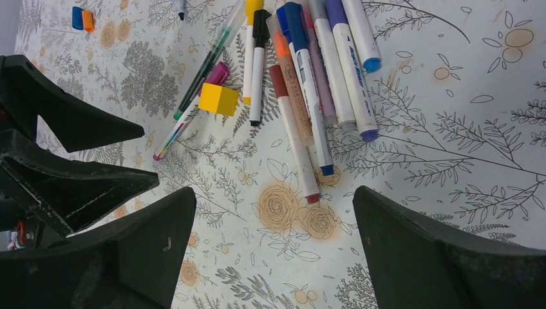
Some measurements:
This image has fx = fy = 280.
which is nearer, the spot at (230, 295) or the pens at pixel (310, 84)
pens at pixel (310, 84)

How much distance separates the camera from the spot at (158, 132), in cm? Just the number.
33.9

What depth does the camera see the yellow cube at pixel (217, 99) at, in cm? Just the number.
25.6

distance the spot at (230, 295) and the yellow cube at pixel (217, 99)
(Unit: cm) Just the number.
19.2

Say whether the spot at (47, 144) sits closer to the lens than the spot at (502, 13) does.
no

